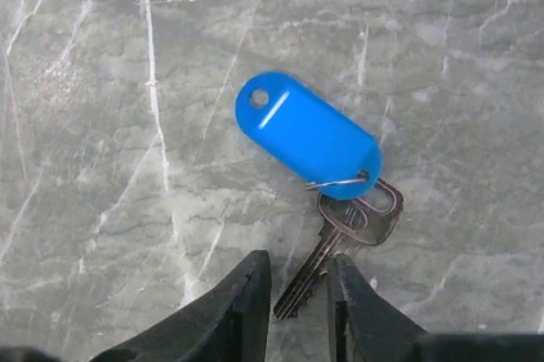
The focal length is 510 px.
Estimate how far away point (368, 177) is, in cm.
14.6
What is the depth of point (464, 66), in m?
0.15
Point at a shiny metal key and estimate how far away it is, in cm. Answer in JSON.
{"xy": [373, 232], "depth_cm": 15.2}
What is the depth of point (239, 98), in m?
0.15
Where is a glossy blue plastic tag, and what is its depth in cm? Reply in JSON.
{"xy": [280, 115], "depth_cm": 14.8}
